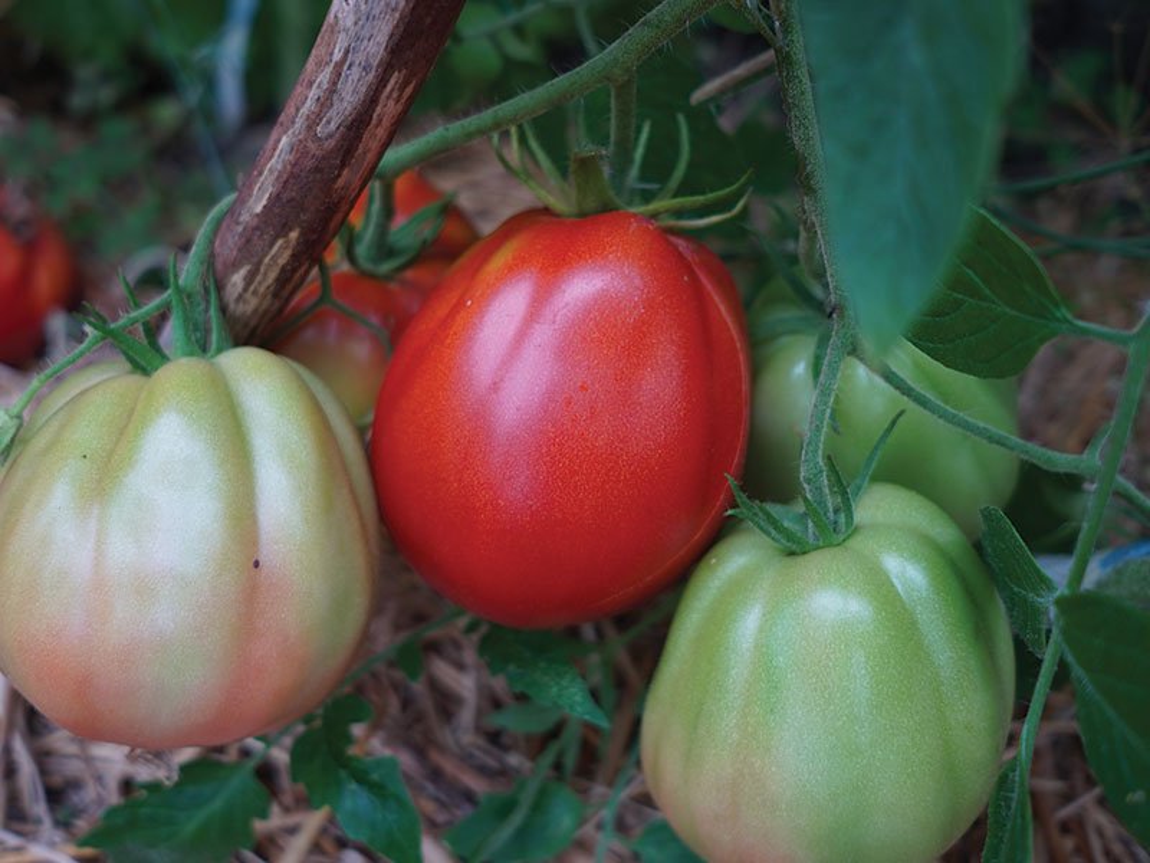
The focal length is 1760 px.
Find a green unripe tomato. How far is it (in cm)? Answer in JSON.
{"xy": [867, 417], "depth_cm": 38.5}
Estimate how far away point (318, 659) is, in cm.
34.5
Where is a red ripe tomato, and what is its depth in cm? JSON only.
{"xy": [564, 419], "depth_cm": 34.6}
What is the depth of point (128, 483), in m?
0.330
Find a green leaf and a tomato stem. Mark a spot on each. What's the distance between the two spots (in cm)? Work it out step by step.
Green leaf: at (991, 305), depth ≈ 33.4 cm
Tomato stem: at (822, 417), depth ≈ 34.3 cm
Difference across the image ≈ 3.7 cm
Depth difference = 34.3 - 33.4 = 0.9 cm
Distance = sqrt(difference across the image^2 + depth difference^2) = sqrt(3.7^2 + 0.9^2) = 3.8 cm
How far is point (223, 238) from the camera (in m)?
0.374
